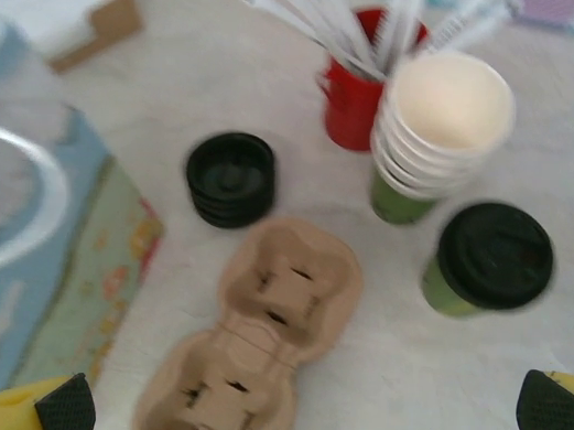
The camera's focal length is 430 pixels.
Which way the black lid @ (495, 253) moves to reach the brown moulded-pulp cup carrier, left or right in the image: left.
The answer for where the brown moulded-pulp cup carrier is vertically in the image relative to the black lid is down.
